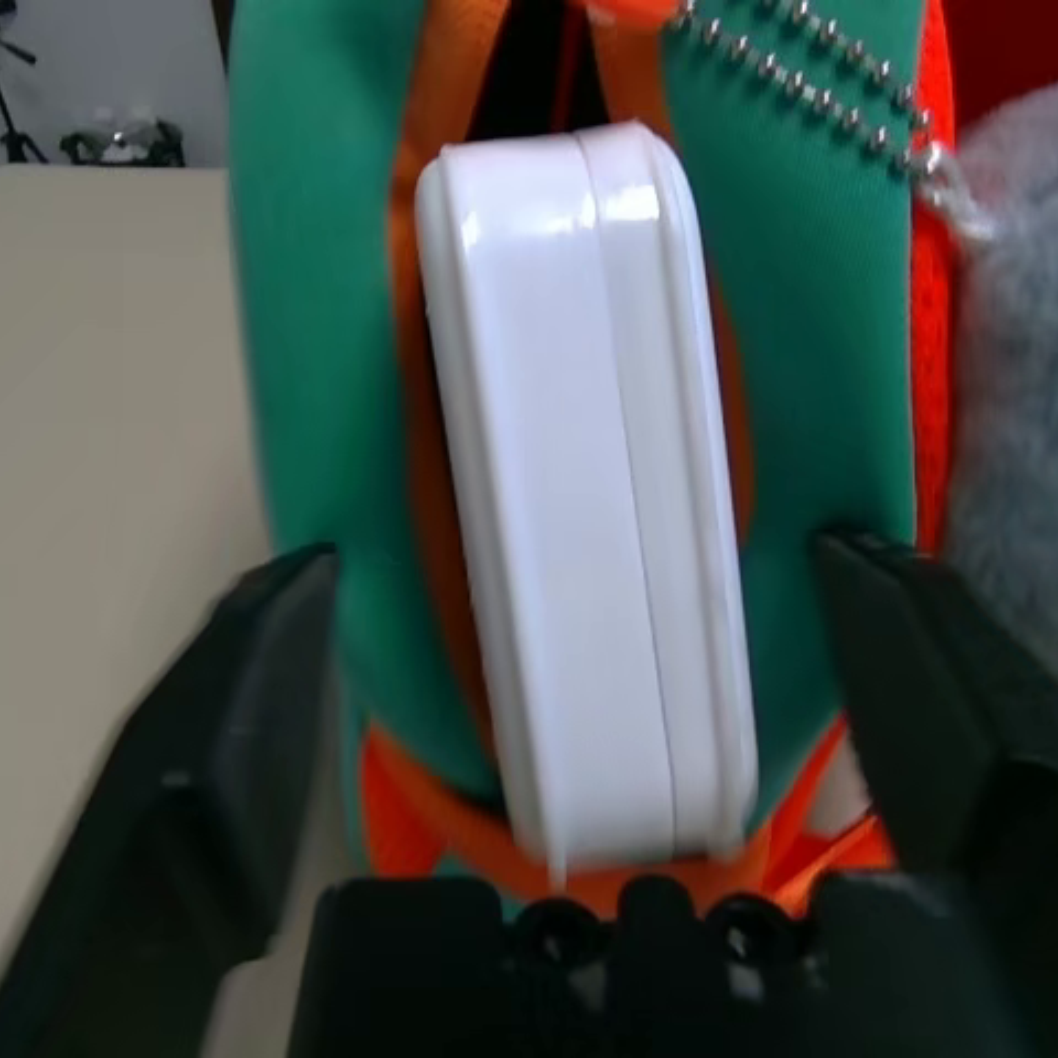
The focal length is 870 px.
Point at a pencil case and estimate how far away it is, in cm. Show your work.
Pixel: (585, 474)
Opposite edges: (459, 522), (729, 482)
Size in the image = √((729 - 459)² + (522 - 482)²) = 273 px
Real size ≈ 3.4 cm
Depth = focal length · real size / size in the image = 870 · 3.4 / 273 = 10.8 cm
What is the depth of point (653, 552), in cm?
10.7
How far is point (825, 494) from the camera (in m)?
0.114
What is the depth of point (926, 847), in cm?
8.8
